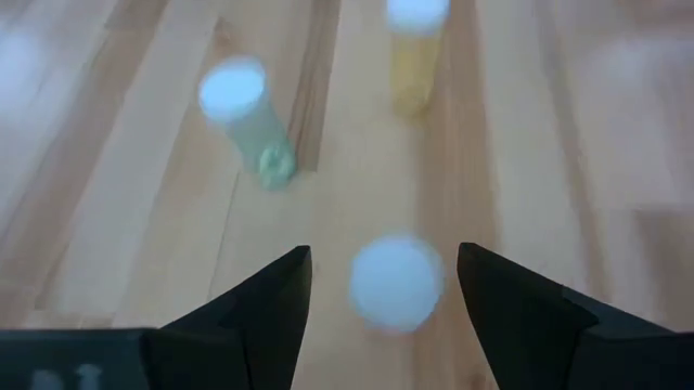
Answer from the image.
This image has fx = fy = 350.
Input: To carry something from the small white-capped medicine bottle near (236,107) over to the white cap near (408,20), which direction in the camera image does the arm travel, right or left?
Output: right
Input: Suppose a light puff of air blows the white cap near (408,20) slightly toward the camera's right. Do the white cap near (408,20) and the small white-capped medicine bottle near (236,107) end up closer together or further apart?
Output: further apart
